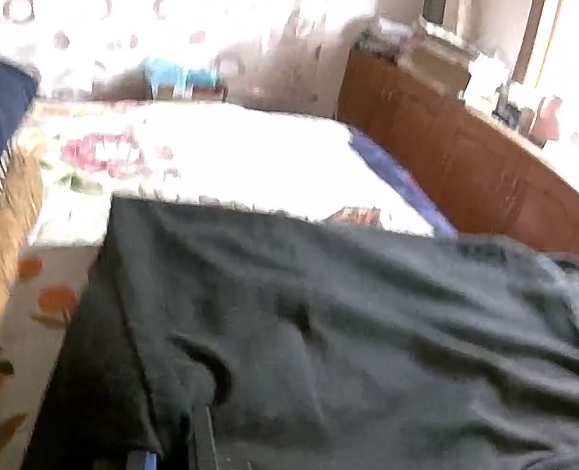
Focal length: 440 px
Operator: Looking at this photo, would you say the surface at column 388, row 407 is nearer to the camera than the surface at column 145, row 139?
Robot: yes
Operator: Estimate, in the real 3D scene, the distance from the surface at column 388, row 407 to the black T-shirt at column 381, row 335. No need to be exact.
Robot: 50 millimetres
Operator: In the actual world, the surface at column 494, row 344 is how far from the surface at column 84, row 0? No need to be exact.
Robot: 1831 millimetres
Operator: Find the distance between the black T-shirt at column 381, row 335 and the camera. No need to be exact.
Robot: 237 millimetres
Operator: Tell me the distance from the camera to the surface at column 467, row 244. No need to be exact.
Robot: 385 millimetres
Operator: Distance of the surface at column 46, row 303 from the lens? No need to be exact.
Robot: 189 millimetres
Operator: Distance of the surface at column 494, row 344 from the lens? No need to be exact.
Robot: 264 millimetres
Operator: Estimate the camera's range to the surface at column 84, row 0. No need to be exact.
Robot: 1458 millimetres
